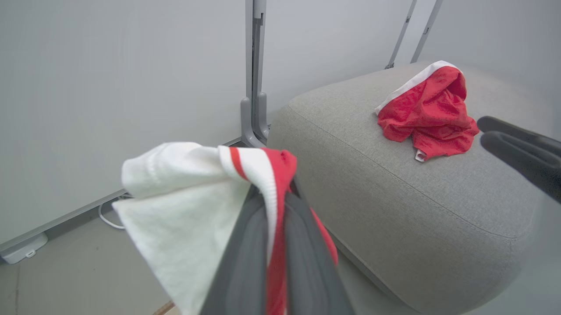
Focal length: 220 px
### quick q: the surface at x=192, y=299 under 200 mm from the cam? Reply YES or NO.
YES

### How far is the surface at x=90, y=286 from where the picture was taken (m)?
The depth is 0.478 m.

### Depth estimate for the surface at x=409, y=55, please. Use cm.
Close to 132.6 cm.

